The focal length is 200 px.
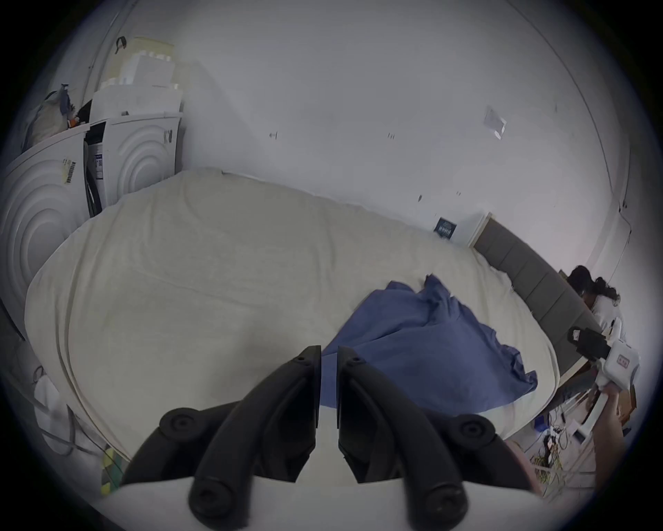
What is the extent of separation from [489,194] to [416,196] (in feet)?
2.129

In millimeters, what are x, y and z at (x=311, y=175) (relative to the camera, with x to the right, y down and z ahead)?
(-119, -536, 1069)

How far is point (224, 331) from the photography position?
27.5 cm

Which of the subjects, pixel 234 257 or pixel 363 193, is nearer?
pixel 234 257

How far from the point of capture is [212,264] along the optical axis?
14.73 inches

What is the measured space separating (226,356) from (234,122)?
1.218 meters

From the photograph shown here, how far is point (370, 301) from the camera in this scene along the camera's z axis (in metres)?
0.428

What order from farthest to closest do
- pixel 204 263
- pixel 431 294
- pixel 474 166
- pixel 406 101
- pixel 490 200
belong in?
pixel 490 200
pixel 474 166
pixel 406 101
pixel 431 294
pixel 204 263

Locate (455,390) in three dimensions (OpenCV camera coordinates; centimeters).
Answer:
(25.2, 25.4, 29.5)

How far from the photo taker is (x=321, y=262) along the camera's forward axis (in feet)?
1.668

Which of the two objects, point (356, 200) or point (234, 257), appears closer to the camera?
point (234, 257)

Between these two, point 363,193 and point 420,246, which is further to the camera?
point 363,193

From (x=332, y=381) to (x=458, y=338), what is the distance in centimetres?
35.4

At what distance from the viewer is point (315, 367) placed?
0.285ft

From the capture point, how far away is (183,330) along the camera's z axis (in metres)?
0.243

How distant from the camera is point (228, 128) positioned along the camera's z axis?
863mm

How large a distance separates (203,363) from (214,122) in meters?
1.281

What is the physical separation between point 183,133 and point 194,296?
4.153 ft

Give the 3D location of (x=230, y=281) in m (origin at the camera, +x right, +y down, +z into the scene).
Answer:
(-0.203, 0.031, 0.359)

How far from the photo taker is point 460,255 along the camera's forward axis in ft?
3.317

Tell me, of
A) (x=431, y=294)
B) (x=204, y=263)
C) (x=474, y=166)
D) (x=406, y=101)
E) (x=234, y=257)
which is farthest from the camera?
(x=474, y=166)

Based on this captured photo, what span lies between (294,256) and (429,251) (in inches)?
26.08

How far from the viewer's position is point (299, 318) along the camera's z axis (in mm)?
350
